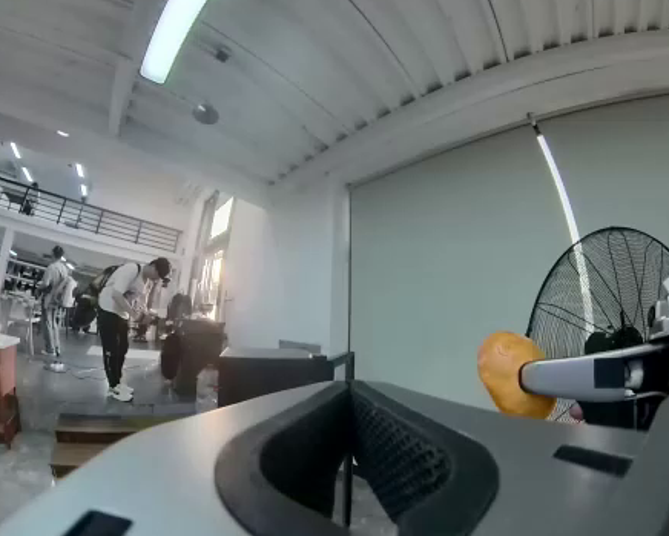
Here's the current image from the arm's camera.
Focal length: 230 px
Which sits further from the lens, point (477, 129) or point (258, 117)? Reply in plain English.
Given point (258, 117) and point (477, 129), the farther one from the lens is point (258, 117).
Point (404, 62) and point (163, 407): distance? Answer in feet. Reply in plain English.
A straight line from point (404, 62) to point (163, 407) would be 12.8 ft long.
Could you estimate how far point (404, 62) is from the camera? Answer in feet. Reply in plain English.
Point (404, 62) lies at roughly 4.6 ft from the camera.
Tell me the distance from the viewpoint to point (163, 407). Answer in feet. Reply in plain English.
The range from the camera to point (163, 407) is 6.4 ft.
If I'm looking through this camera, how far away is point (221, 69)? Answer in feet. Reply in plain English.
Point (221, 69) has a depth from the camera of 4.7 ft.
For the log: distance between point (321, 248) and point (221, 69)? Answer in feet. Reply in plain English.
The estimated distance from point (221, 69) to point (321, 248) is 5.9 ft.
